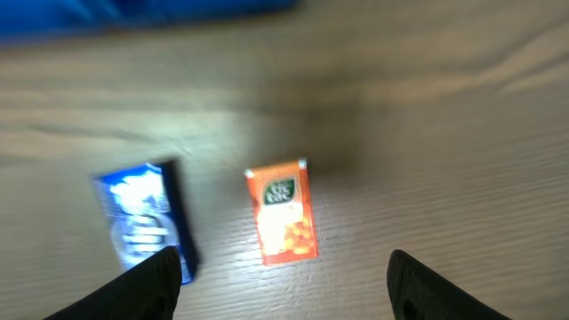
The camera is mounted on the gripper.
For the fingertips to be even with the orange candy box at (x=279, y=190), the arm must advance 90 mm.
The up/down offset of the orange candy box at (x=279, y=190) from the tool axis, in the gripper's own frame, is 27 mm down.
